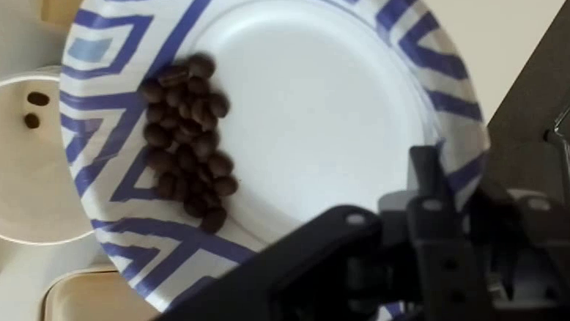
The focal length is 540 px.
Give me the range from the camera to point [5, 150].
Options: 335 mm | 597 mm
335 mm
Give me the range from the camera to point [263, 84].
Options: 212 mm | 396 mm
212 mm
Give me the range from the camera to point [62, 163].
Options: 366 mm | 1573 mm | 759 mm | 3259 mm
366 mm
